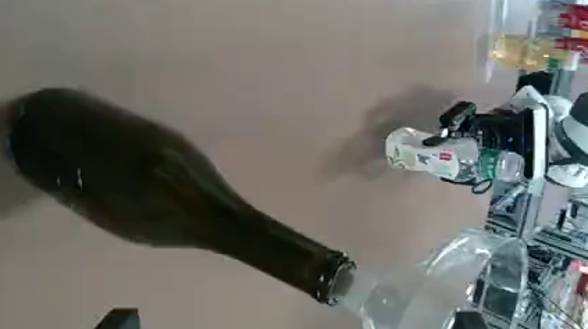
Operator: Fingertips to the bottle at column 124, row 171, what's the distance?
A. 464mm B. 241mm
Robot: B
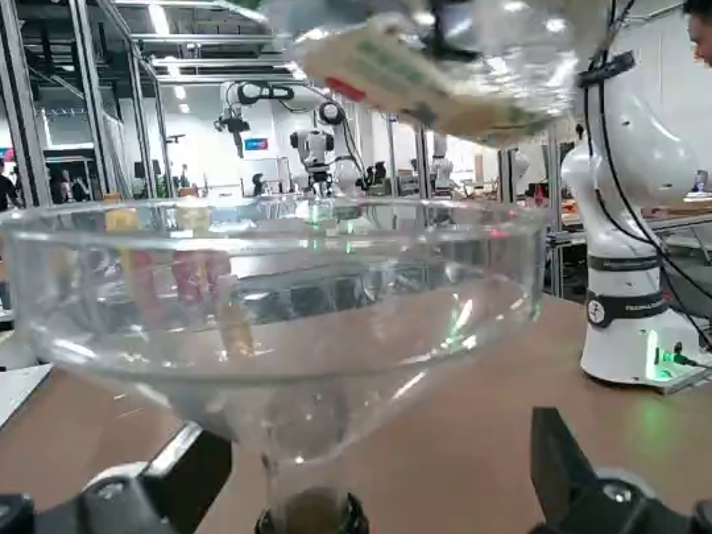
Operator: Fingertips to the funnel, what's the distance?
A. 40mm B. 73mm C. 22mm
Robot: B
